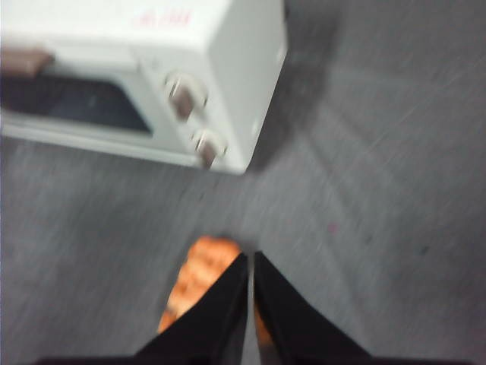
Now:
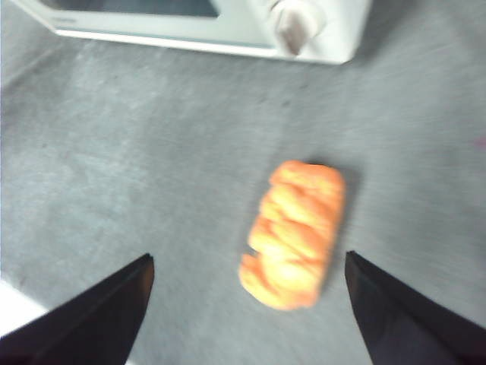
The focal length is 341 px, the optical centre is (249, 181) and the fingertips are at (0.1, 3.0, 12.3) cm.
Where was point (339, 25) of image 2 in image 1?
[236, 149]
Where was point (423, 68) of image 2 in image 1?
[296, 178]
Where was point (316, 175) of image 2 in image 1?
[222, 246]
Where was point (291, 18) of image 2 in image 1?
[205, 145]
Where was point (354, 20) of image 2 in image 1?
[247, 148]
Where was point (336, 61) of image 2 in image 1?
[236, 173]
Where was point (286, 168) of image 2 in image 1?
[200, 242]
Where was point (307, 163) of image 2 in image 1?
[216, 238]
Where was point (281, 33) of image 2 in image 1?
[199, 153]
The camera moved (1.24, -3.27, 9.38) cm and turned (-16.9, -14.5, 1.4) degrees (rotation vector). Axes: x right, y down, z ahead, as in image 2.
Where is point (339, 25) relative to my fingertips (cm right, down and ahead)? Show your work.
In image 1: (236, 149)
Lens distortion: small, but the parallax is too slight for a reliable depth
Depth by eye ~ 22.7 cm
Right of the camera = (x - centre x) * depth / focal length = (339 - 249) * 22.7 / 341 = 6.0 cm
Down from the camera = (y - centre y) * depth / focal length = (25 - 181) * 22.7 / 341 = -10.4 cm
Offset = (right, down, depth) - fingertips = (6.0, -10.4, 22.7) - (0.1, 3.0, 12.3) = (5.9, -13.4, 10.4) cm
Between the fingers? no
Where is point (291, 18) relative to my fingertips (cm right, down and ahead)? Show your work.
In image 1: (205, 145)
Lens distortion: small, but the parallax is too slight for a reliable depth
Depth by eye ~ 22.4 cm
Right of the camera = (x - centre x) * depth / focal length = (291 - 249) * 22.4 / 341 = 2.8 cm
Down from the camera = (y - centre y) * depth / focal length = (18 - 181) * 22.4 / 341 = -10.7 cm
Offset = (right, down, depth) - fingertips = (2.8, -10.7, 22.4) - (0.1, 3.0, 12.3) = (2.7, -13.7, 10.1) cm
Between the fingers? no
